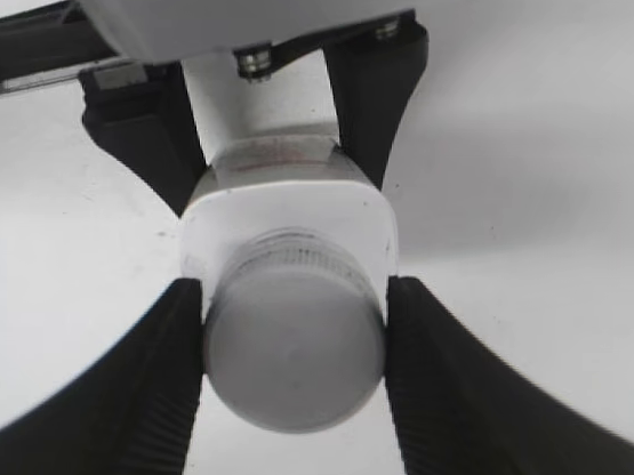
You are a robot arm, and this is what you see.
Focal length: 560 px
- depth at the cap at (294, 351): 11.4cm
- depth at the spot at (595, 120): 23.3cm
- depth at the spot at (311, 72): 22.1cm
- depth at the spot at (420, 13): 21.7cm
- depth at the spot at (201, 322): 11.3cm
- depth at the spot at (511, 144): 23.4cm
